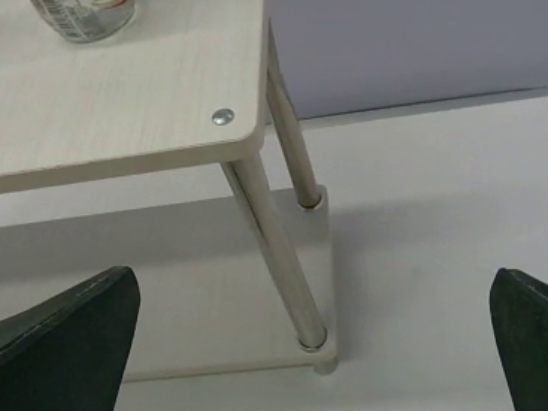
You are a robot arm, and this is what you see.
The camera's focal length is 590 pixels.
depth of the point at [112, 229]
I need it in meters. 0.669 m
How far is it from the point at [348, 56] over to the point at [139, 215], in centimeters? 31.9 cm
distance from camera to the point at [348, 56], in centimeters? 72.9 cm
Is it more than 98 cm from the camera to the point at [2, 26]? nope
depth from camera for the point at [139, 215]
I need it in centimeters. 67.1 cm
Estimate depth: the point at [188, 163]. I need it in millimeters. 319 mm
